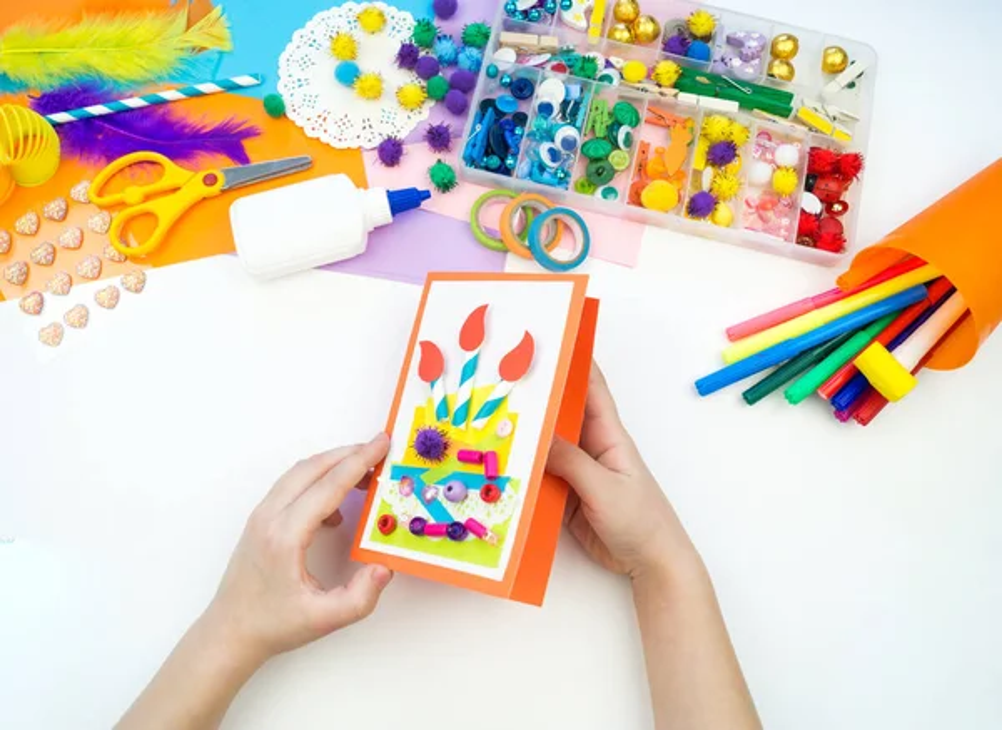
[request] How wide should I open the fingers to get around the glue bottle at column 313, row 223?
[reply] About 52 mm
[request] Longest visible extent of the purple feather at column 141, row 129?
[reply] About 148 mm
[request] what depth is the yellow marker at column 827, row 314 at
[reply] About 678 mm
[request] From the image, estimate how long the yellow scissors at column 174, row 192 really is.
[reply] About 141 mm
